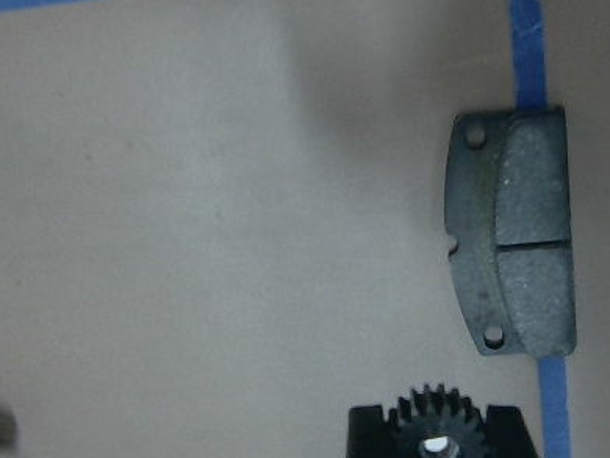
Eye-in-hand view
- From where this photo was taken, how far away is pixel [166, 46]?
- 21.4 cm
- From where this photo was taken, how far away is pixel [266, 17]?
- 20.7 cm
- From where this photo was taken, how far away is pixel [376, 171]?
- 21.9 cm
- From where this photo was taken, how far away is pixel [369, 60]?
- 20.6 cm
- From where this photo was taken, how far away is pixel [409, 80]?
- 20.7 cm
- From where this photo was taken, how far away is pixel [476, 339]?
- 22.4 cm
